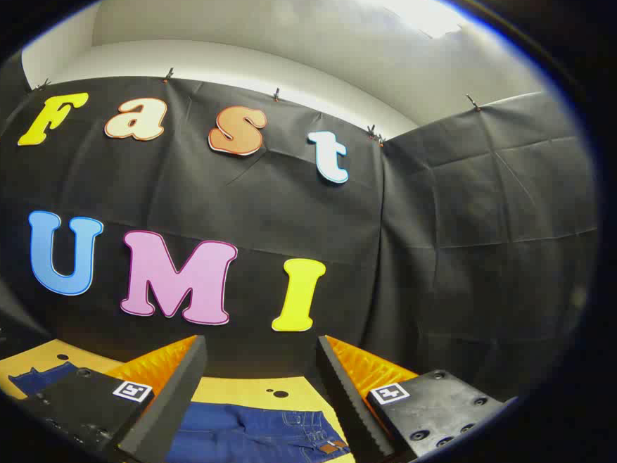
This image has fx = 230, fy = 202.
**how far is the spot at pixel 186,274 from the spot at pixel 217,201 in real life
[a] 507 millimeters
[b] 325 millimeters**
b

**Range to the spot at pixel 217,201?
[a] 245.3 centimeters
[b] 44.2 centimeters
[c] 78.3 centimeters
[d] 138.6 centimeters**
c

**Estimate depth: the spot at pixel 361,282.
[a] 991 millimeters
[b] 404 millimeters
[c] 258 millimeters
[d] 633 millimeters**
a

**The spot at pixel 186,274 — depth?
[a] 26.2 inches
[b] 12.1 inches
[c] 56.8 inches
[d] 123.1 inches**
a

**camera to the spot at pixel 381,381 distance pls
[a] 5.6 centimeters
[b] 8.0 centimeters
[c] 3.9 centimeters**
b

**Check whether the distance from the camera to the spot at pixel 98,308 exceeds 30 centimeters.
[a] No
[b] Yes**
b

